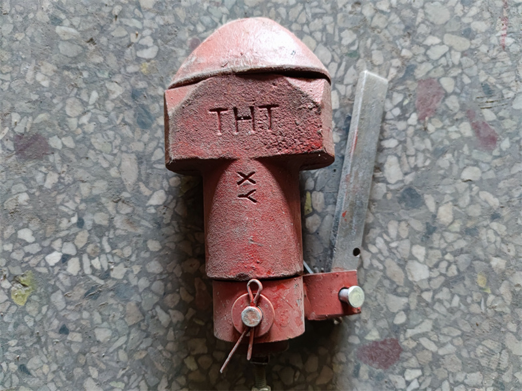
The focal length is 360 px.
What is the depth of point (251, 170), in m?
0.213
